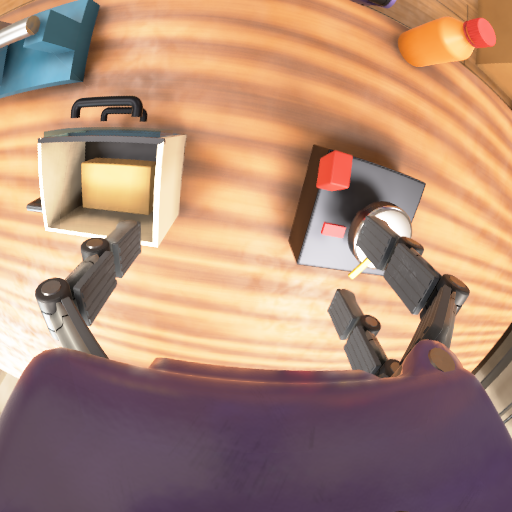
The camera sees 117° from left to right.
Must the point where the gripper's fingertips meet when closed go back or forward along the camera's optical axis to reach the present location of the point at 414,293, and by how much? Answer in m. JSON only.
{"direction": "back", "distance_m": 0.056}

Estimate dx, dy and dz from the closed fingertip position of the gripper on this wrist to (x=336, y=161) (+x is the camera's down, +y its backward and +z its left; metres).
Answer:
(-0.075, -0.041, -0.071)

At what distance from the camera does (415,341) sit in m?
0.063

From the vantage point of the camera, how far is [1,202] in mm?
261

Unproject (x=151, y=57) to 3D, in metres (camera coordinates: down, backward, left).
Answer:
(-0.225, -0.204, 0.119)

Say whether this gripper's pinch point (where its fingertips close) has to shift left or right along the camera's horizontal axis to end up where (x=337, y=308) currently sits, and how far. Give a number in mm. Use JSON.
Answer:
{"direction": "right", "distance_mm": 59}

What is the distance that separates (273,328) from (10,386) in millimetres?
2537

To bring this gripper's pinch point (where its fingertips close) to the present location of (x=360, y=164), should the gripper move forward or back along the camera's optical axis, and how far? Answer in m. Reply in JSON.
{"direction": "forward", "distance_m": 0.077}

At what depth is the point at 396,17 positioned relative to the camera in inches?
26.06

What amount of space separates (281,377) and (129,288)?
37.5 centimetres

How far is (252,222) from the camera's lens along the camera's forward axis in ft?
1.032

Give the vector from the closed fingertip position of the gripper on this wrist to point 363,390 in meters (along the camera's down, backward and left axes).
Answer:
(0.023, 0.115, -0.021)

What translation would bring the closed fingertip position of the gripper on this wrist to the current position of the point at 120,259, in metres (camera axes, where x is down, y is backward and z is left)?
(0.004, 0.035, 0.062)

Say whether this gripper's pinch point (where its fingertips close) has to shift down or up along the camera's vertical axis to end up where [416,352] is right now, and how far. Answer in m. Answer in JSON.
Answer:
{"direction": "down", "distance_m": 0.022}

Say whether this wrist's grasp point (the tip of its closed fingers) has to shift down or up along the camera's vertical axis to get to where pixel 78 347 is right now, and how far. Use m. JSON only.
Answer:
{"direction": "down", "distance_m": 0.028}

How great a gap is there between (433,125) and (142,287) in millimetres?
487

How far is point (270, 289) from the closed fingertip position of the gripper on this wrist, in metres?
0.228

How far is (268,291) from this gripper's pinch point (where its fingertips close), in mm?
230

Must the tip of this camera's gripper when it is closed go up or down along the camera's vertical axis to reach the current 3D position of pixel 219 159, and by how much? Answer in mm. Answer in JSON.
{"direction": "up", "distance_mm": 109}

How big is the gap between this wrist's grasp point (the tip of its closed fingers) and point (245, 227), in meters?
0.174
